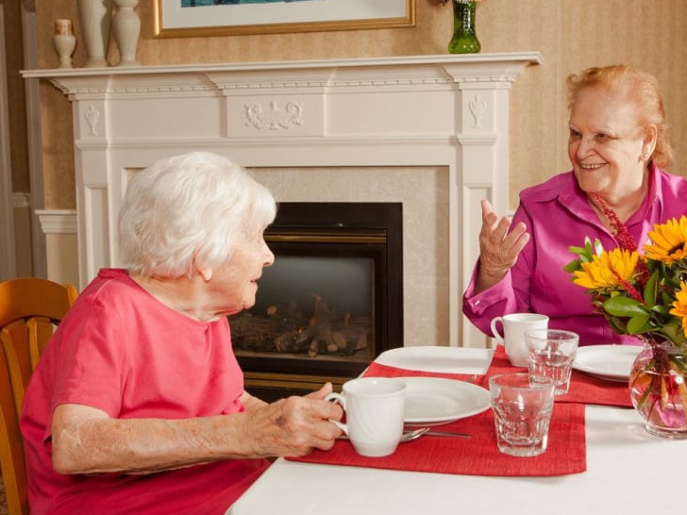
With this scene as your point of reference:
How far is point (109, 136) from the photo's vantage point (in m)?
3.76

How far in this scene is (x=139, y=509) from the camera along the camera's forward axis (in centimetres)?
121

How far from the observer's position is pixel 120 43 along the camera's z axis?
11.9 feet

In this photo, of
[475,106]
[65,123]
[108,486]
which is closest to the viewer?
[108,486]

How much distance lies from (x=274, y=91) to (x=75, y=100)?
3.07 feet

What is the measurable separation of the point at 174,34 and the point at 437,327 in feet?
5.59

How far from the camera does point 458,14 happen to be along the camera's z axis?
3.19 meters

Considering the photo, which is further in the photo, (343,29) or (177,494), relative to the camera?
(343,29)

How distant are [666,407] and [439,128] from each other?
2.33 metres

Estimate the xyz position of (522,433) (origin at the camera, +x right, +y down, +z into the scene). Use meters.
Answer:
(0.22, 0.22, 1.04)

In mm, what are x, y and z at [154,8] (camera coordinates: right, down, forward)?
(-818, -1082, 3686)

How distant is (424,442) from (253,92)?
8.66 ft

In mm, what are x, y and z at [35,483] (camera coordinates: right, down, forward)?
(-459, 338, 1277)

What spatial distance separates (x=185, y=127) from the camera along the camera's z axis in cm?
366

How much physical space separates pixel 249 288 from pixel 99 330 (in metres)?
0.26

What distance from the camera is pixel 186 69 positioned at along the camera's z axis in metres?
3.50

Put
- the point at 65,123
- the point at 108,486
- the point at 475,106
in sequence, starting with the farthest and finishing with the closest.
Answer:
the point at 65,123, the point at 475,106, the point at 108,486

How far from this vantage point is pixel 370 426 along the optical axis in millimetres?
1034

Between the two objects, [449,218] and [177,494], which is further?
[449,218]

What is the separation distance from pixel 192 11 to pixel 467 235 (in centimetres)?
154

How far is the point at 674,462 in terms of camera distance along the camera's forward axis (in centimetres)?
101

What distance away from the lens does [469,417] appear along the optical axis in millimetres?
1190

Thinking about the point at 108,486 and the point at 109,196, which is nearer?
the point at 108,486
